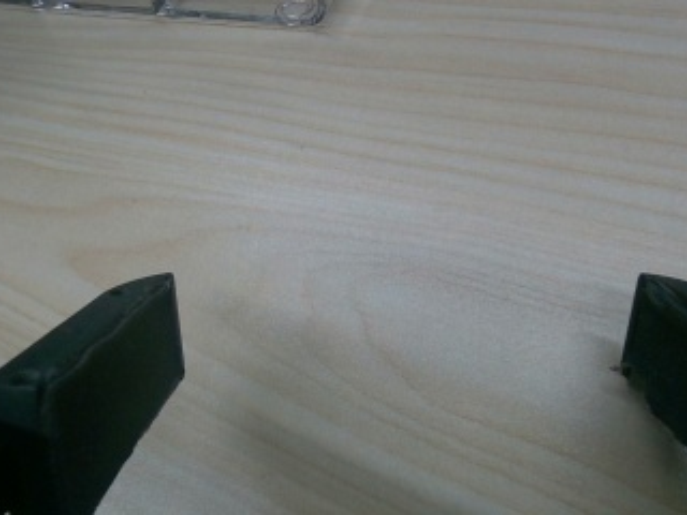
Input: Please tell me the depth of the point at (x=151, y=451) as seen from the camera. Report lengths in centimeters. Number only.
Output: 10.7
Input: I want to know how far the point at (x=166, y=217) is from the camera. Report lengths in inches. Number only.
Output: 5.7
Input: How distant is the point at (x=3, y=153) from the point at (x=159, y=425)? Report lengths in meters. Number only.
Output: 0.135
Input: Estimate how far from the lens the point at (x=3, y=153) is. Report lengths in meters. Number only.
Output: 0.179
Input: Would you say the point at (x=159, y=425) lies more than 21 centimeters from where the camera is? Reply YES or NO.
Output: NO
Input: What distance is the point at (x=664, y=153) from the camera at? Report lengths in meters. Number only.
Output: 0.121
